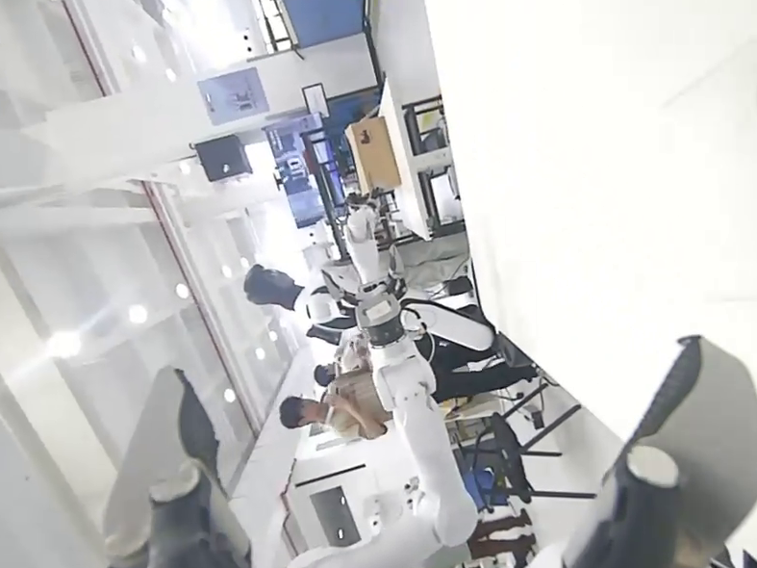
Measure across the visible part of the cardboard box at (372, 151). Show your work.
True span ≈ 27.4 cm
Edge pixels: (363, 120), (383, 188)
Span in pixels = √((383 − 363)² + (188 − 120)²) = 71 px
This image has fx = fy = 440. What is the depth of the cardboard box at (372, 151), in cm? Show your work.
Depth = focal length × true span / span in pixels = 440 × 27.4 / 71 = 169.8 cm
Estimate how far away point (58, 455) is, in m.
3.028
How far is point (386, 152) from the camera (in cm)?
176.7
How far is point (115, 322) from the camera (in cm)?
372.1
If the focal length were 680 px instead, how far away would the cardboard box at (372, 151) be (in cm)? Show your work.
Depth = focal length × true span / span in pixels = 680 × 27.4 / 71 = 262.4 cm
